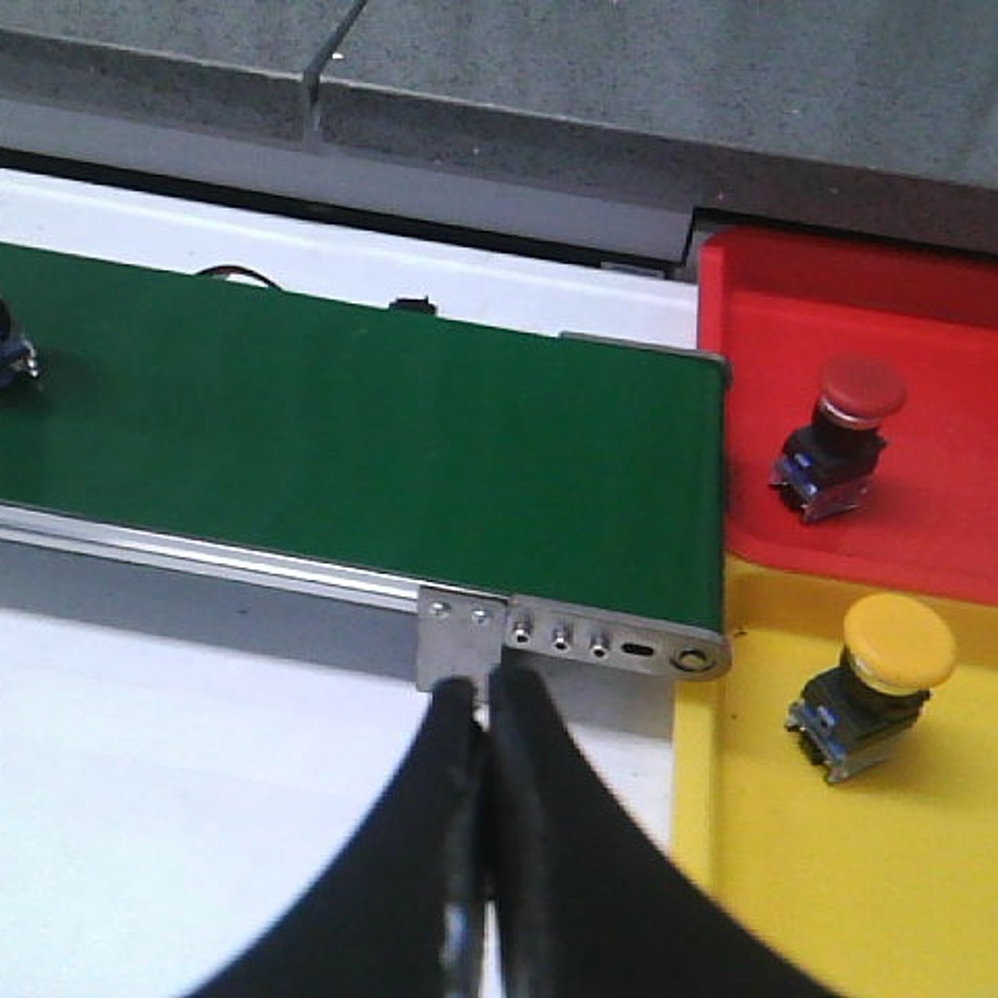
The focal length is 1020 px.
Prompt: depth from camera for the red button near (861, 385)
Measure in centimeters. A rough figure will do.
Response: ~44cm.

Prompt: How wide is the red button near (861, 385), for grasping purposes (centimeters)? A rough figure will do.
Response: ~3cm.

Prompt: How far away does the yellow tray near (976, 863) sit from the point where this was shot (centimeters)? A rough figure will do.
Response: ~38cm.

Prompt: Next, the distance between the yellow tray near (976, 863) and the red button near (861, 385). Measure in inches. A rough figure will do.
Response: ~8in.

